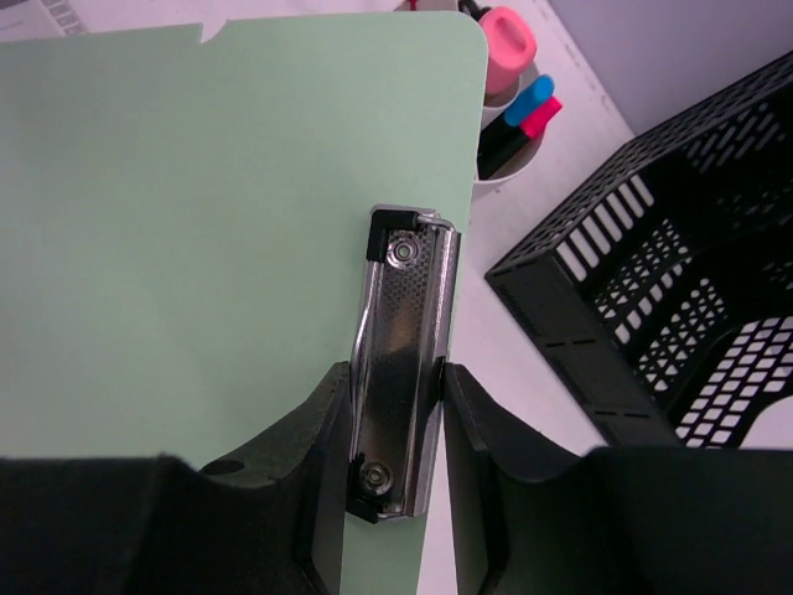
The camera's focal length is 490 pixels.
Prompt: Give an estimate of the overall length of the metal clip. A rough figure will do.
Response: 84 mm

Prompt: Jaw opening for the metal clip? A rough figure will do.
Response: 25 mm

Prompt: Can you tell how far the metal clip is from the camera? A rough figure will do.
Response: 134 mm

